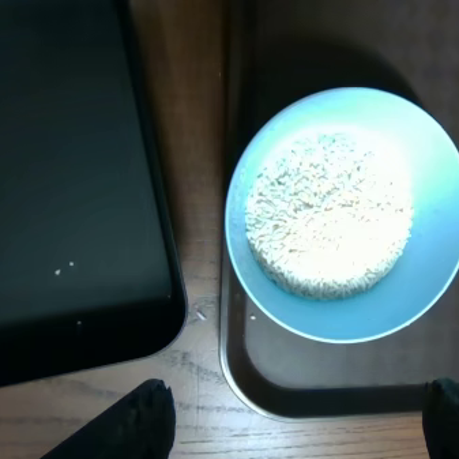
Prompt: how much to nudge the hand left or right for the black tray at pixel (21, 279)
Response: Looks like 14.3 centimeters to the left.

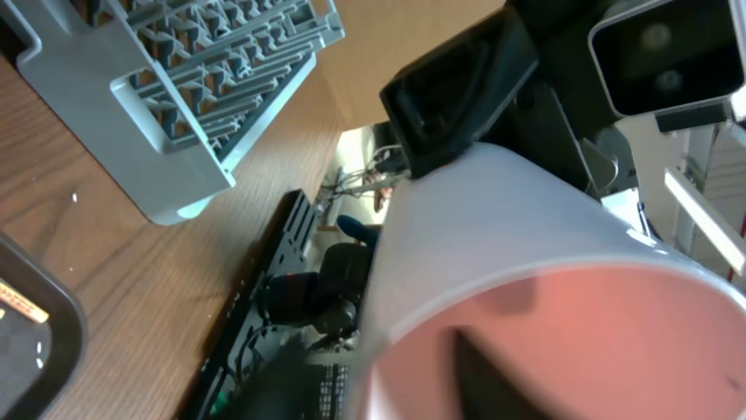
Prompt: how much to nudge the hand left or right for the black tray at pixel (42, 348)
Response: Looks like 22.7 centimeters to the left.

